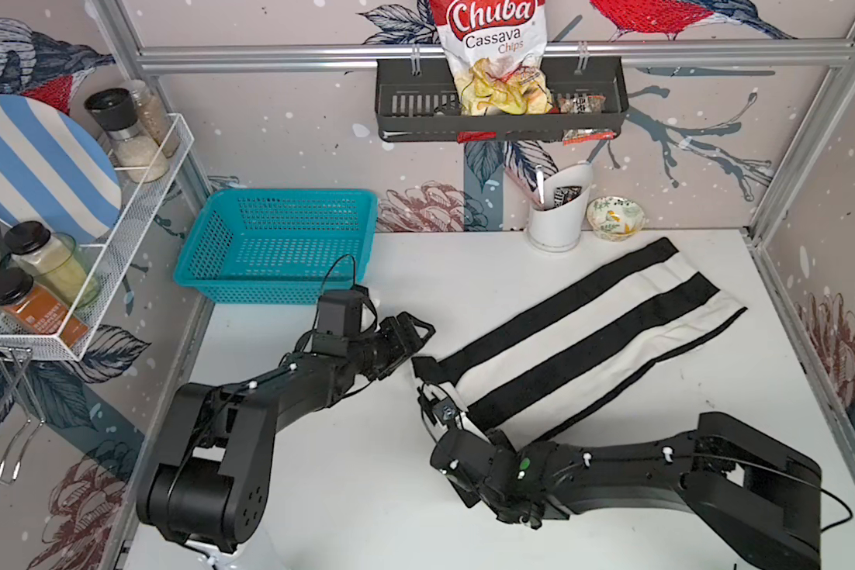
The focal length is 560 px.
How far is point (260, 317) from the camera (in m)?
1.10
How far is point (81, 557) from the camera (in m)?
0.83
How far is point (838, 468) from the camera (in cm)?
91.4
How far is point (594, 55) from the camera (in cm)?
92.4
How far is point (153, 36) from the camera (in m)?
0.94
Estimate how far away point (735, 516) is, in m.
0.46
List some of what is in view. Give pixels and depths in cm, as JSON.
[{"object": "black white striped pillowcase", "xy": [522, 374], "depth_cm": 100.2}, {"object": "orange spice jar", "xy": [12, 289], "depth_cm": 59.9}, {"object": "clear glass spice shaker", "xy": [151, 113], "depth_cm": 86.5}, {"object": "white utensil holder cup", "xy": [555, 226], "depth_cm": 115.9}, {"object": "yellow spice jar", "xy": [53, 258], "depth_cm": 65.6}, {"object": "black lid salt shaker", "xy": [115, 110], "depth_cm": 79.4}]
